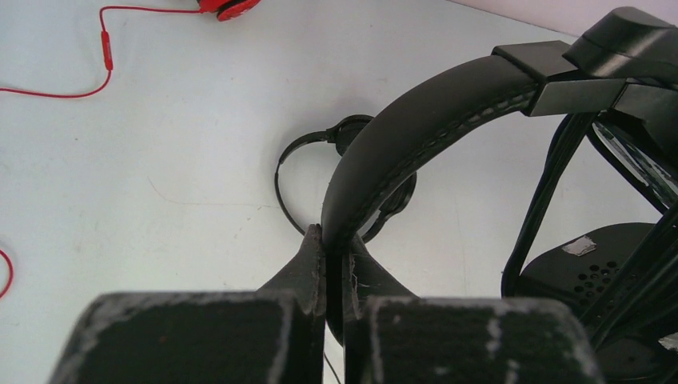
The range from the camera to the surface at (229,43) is 0.477 meters.
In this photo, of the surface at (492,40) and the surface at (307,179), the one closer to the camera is the surface at (307,179).
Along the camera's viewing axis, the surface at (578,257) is 0.178 meters out.
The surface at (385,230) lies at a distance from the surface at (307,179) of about 0.131 meters.
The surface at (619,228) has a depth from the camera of 0.178 meters.
